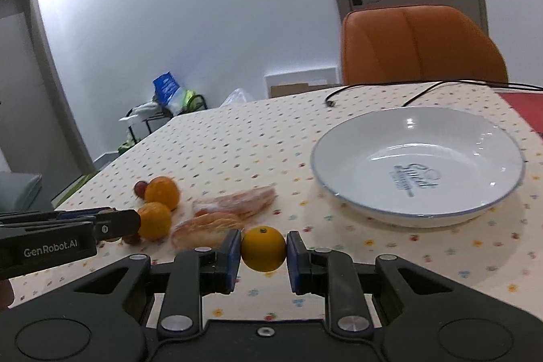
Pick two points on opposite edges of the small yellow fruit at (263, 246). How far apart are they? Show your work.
Real size: about 2.1 cm
Edges: (263, 226), (263, 272)
Size in the image = 272 - 226 = 46 px
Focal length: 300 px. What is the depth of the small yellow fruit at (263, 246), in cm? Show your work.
Depth = focal length * real size / size in the image = 300 * 2.1 / 46 = 13.7 cm
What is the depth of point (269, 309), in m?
0.185
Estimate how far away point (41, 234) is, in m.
0.111
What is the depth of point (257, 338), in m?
0.053
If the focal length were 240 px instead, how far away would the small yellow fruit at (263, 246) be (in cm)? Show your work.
Depth = focal length * real size / size in the image = 240 * 2.1 / 46 = 11.0 cm
